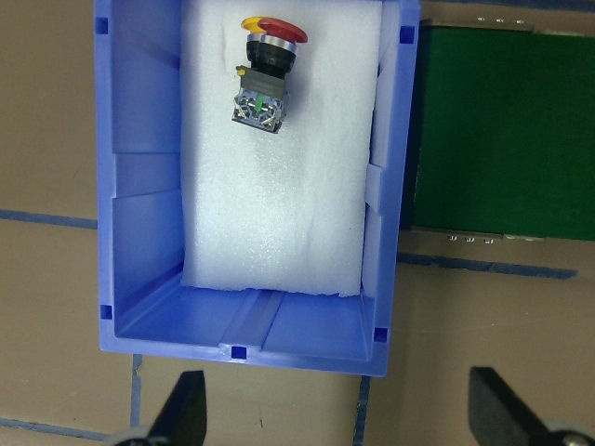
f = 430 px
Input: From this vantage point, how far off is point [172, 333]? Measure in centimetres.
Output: 31.6 centimetres
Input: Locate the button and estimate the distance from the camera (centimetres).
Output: [261, 94], 32.2 centimetres
